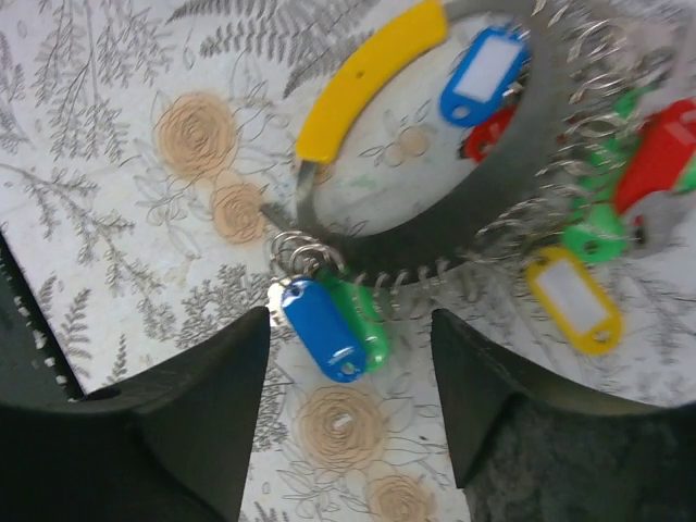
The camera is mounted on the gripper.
Question: What's the depth of the point at (x=85, y=70) in this frame?
A. 0.10 meters B. 0.20 meters C. 0.05 meters
Answer: B. 0.20 meters

Question: What's the distance to the point at (x=63, y=83) from the camera position?
A. 0.06 meters B. 0.14 meters C. 0.20 meters D. 0.09 meters
Answer: C. 0.20 meters

Question: Can you tell if the point at (x=573, y=44) is closer to the camera than the point at (x=486, y=375)?
A. No B. Yes
Answer: A. No

Question: Let me know whether the point at (x=261, y=488) is farther from the camera than 0.08 meters.
A. Yes B. No
Answer: A. Yes

Question: Is the point at (x=294, y=280) less than 0.3 meters away from where the picture was taken?
A. Yes B. No
Answer: A. Yes

